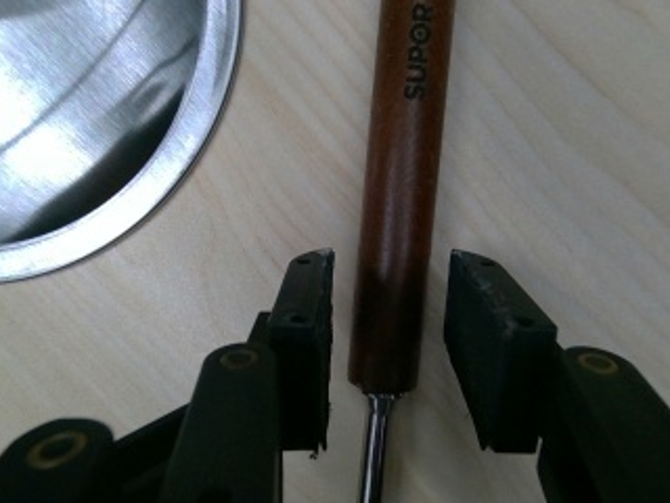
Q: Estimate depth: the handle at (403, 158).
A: Close to 9.0cm.
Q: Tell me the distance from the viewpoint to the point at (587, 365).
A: It's about 6.4cm away.
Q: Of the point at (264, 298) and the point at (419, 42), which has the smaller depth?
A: The point at (419, 42) is closer to the camera.
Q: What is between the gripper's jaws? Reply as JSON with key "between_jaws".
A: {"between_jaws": "wooden-handled utensil"}
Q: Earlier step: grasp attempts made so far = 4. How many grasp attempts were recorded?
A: The earlier step recorded 4 grasp attempts.
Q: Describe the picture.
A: A robot gripper's black jaws are open around a utensil with a dark brown wooden handle on a light wood-grain surface, with part of a shiny metal container at the upper left.
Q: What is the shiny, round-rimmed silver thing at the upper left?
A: It looks like a metal bowl or similar container, only partly in view.
